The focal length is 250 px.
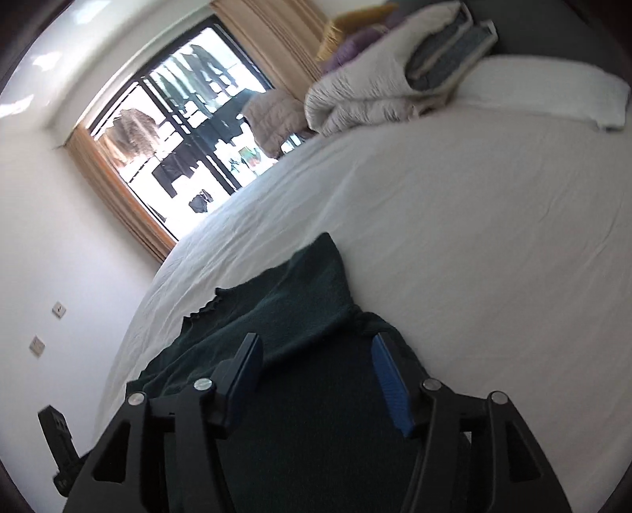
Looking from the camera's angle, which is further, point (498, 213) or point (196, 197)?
point (196, 197)

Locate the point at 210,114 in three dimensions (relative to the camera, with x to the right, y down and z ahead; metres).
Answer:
(-1.302, -1.787, 2.453)

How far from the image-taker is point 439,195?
0.29m

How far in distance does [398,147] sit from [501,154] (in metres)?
0.27

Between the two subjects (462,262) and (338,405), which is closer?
(338,405)

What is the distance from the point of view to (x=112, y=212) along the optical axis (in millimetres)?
1828

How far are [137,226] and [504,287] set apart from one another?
270.8 cm

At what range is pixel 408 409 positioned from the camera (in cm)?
6.2

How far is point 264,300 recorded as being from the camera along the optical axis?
0.998 ft

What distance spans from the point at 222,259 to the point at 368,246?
420mm

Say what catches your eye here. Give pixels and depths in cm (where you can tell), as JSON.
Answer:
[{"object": "sweater", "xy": [300, 316], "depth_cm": 24.6}, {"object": "bright window", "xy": [185, 133]}]

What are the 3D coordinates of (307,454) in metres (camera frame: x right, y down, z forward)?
(-0.006, 0.142, 0.132)

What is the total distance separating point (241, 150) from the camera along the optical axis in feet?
10.84

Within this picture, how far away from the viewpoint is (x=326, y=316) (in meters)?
0.23

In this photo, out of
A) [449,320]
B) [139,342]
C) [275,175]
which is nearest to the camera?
[449,320]

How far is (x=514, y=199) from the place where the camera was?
0.20 meters

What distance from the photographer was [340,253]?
1.042 feet

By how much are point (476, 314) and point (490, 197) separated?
0.17 m
